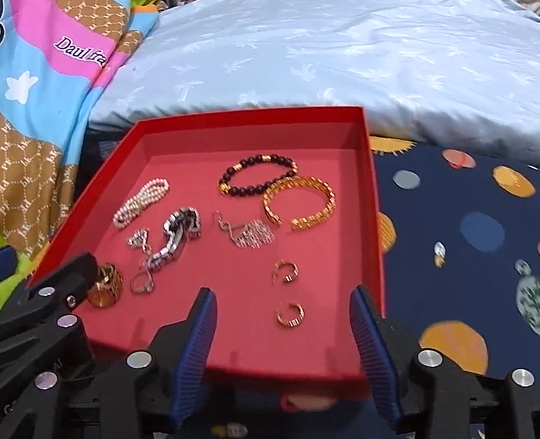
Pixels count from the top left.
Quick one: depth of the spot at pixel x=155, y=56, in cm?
48.5 cm

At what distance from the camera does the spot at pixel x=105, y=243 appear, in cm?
27.4 cm

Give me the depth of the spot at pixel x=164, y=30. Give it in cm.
62.8 cm

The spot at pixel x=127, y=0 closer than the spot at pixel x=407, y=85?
no

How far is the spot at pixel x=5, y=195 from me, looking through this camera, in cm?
30.4 cm

